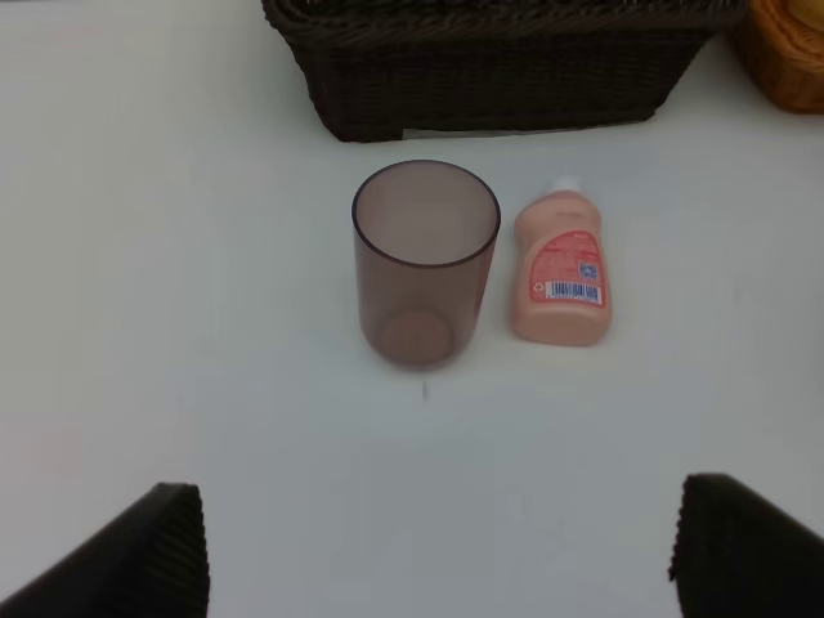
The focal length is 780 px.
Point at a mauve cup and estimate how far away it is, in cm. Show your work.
Location: (425, 215)
Endpoints: (426, 161), (426, 367)
Size in the image = 367 - 161 = 206 px
Real size ~ 10.9 cm
Depth = focal length * real size / size in the image = 780 * 10.9 / 206 = 41.3 cm
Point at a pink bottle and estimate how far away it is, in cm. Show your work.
Location: (561, 299)
Endpoints: (522, 262), (604, 262)
Size in the image = 604 - 522 = 82 px
Real size ~ 4.6 cm
Depth = focal length * real size / size in the image = 780 * 4.6 / 82 = 43.8 cm
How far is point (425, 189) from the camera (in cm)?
37.6
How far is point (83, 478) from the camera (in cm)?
37.5
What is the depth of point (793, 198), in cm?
51.6
